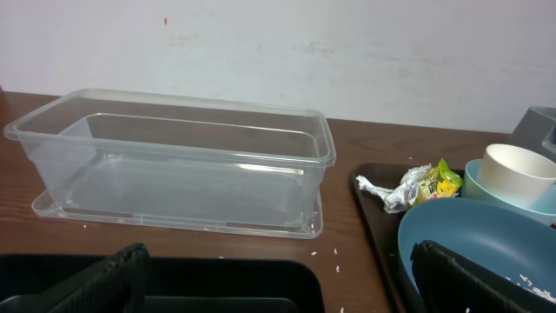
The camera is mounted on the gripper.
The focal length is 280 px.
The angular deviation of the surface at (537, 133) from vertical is 3 deg.
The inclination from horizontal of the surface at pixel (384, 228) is 4 deg.
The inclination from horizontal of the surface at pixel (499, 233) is 65 deg.
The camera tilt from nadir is 58 deg.
